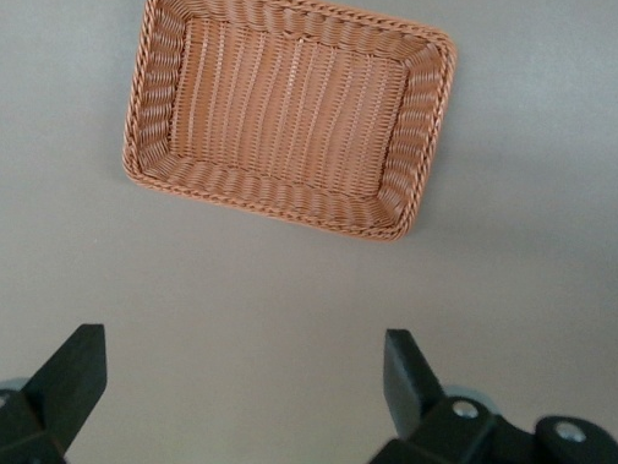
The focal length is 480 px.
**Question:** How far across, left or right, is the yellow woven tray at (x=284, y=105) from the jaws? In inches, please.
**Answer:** 0.8in to the right

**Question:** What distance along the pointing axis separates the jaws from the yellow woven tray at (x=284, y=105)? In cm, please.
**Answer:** 43.2cm

